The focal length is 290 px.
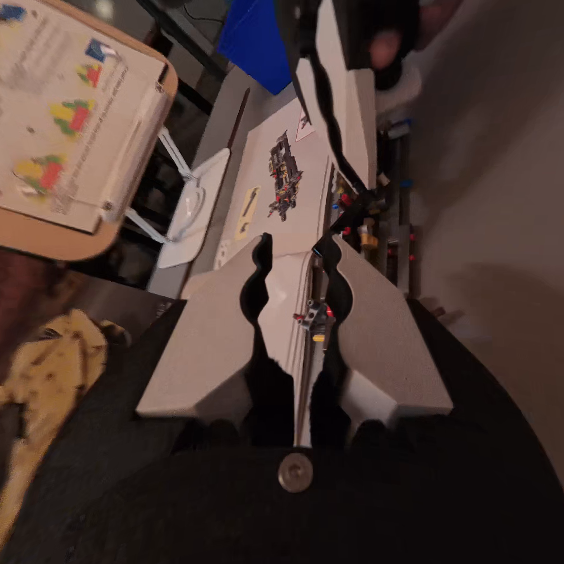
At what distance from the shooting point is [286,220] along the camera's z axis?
1.021ft

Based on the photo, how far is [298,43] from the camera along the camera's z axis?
185 mm

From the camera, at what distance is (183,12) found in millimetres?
3948

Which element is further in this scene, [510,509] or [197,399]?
[197,399]

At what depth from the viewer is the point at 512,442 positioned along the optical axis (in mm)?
56

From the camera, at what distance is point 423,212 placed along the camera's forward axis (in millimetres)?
200

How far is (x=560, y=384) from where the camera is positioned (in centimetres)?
12.3

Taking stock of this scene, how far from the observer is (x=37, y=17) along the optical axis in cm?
38.9

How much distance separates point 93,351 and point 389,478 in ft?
1.179

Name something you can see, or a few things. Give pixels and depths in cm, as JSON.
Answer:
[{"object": "blue box", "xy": [254, 31], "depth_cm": 37.0}]

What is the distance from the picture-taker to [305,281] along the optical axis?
0.808 ft

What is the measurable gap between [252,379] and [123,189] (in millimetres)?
398

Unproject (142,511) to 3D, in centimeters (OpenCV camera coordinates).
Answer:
(-2.1, 3.5, 4.8)

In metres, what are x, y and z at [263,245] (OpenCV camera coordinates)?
(-0.007, -0.016, 0.125)

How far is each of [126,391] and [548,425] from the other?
16.7cm

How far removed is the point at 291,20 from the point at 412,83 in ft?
0.287

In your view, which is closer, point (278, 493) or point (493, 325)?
point (278, 493)

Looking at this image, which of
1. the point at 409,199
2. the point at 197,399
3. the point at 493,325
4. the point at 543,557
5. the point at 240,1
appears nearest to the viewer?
the point at 543,557
